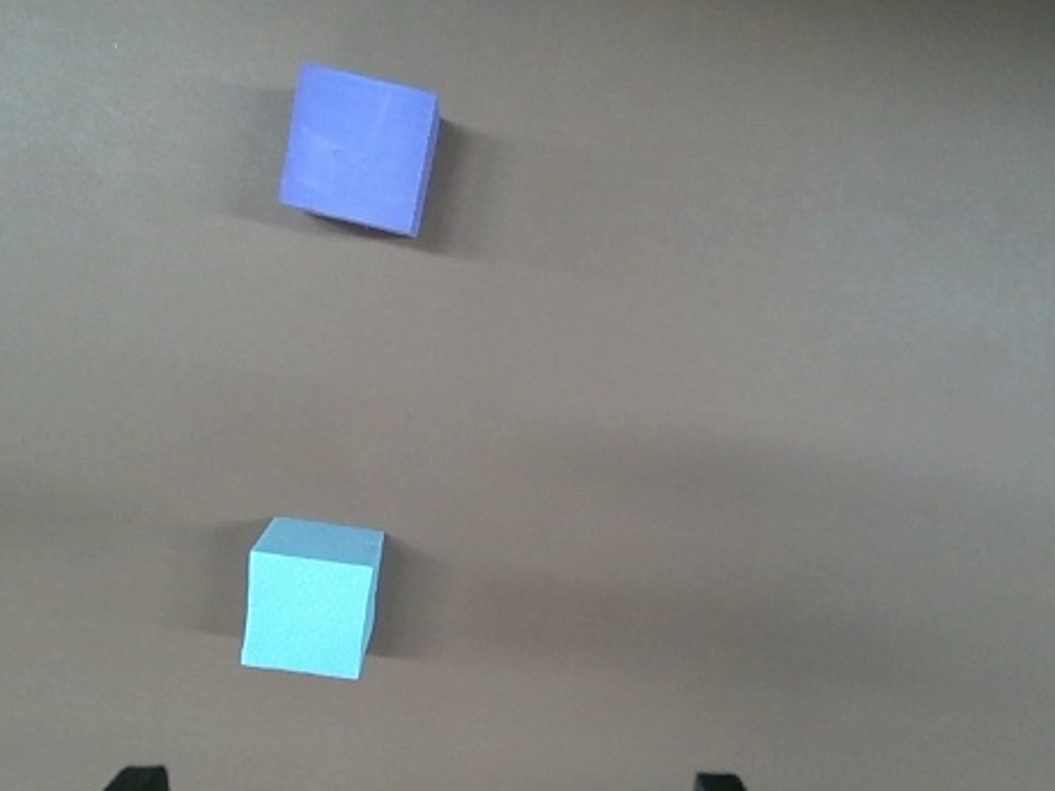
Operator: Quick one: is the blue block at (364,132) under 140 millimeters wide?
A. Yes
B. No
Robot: A
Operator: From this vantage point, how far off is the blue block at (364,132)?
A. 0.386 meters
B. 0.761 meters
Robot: A
